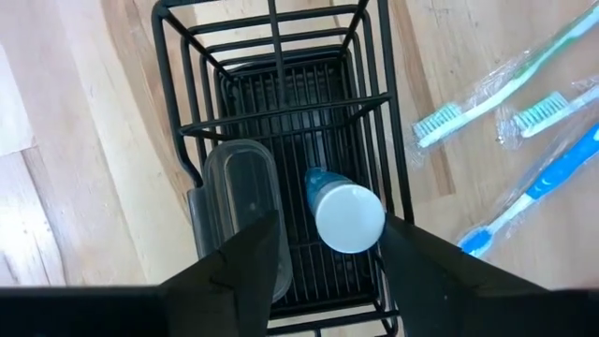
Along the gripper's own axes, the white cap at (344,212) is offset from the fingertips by 0.4 centimetres right, 1.0 centimetres up and 1.0 centimetres back.
